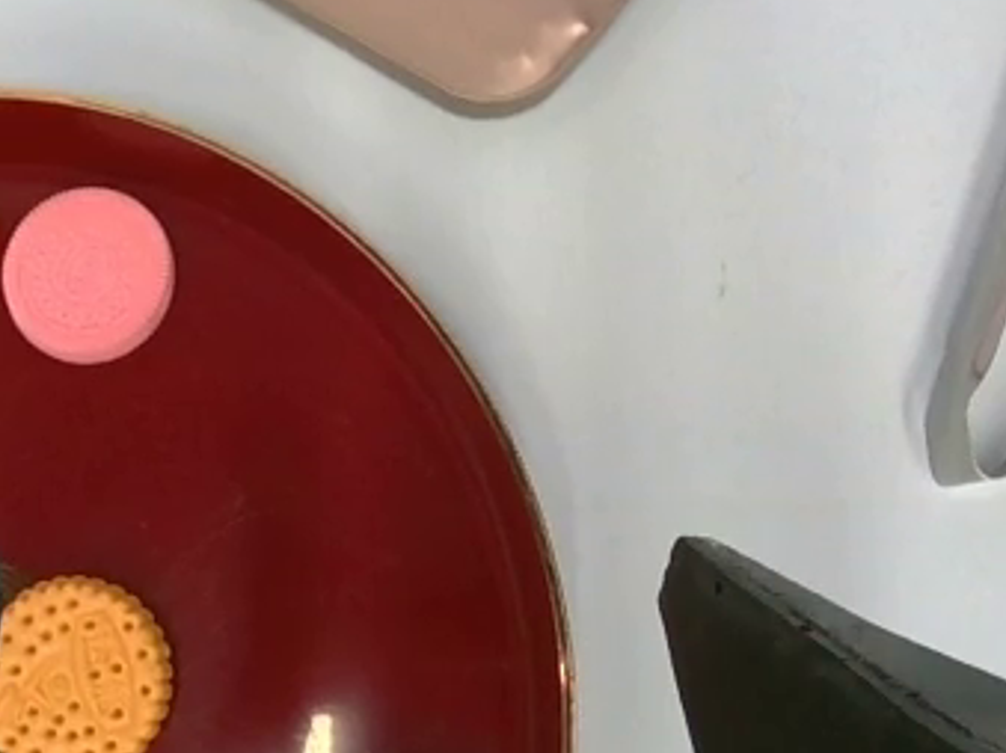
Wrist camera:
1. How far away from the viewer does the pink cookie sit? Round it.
approx. 12in
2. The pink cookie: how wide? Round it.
approx. 2in
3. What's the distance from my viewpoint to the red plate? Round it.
approx. 11in
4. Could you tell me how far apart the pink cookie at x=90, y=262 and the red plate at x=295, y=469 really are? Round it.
approx. 3in
